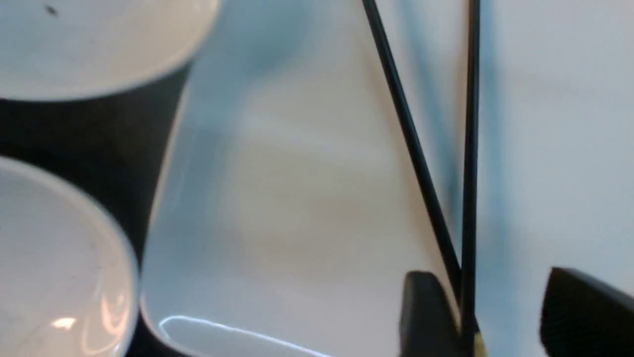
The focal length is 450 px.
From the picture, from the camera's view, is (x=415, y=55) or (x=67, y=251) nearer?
(x=415, y=55)

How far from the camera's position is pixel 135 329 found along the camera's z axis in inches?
9.16

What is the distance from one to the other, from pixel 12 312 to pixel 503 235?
0.25 metres

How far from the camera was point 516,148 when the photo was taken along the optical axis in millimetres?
190

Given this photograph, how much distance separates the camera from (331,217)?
20.6cm

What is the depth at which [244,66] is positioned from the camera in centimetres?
18.4

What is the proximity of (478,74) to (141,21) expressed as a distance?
13.4cm

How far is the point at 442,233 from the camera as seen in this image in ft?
0.68

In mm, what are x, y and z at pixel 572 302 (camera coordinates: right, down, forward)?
(53, 25, 96)

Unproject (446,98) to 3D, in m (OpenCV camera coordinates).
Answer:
(0.049, -0.036, 0.184)

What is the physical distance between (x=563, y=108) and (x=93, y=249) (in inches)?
8.63

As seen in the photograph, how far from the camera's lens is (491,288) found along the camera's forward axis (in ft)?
0.71

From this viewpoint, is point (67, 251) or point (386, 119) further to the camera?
point (67, 251)

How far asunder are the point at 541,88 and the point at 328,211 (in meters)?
0.10

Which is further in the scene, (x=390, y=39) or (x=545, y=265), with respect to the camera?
(x=545, y=265)

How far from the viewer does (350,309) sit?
0.735 ft

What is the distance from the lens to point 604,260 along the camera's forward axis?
20.7 centimetres

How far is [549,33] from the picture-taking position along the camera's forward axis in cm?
17.3

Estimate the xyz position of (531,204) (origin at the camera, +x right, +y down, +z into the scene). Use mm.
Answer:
(90, 8, 199)

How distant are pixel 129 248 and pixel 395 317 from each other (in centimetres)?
13.0

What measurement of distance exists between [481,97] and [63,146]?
0.598 feet
